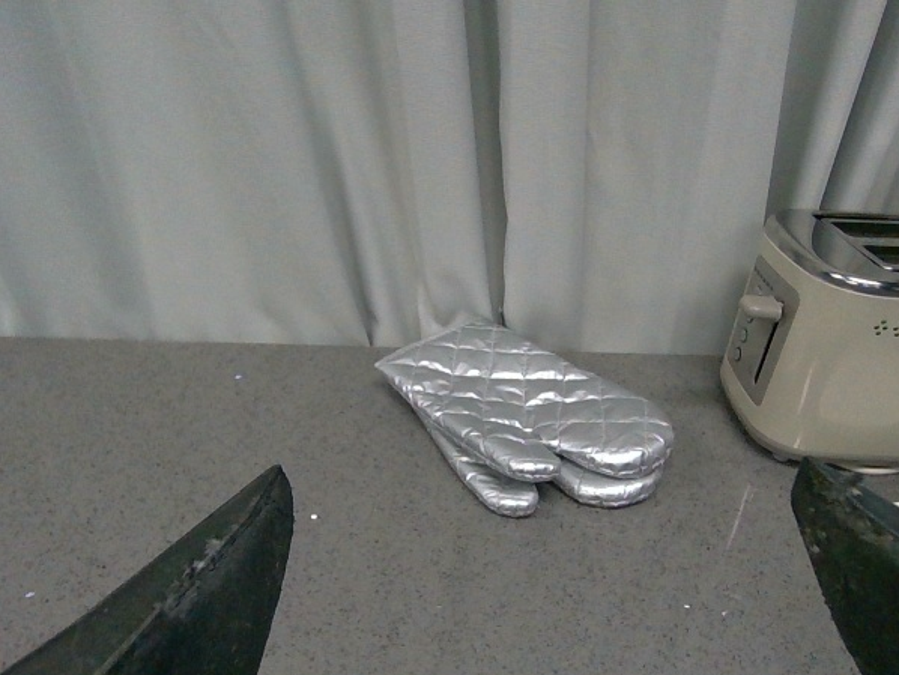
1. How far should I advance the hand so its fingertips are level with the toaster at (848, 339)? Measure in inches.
12.6 inches
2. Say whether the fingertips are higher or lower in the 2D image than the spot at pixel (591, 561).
Higher
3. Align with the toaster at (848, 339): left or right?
Right
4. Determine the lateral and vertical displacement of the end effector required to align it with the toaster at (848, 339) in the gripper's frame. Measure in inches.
10.6 inches to the right and 5.4 inches down
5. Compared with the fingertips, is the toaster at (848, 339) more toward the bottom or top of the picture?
Top
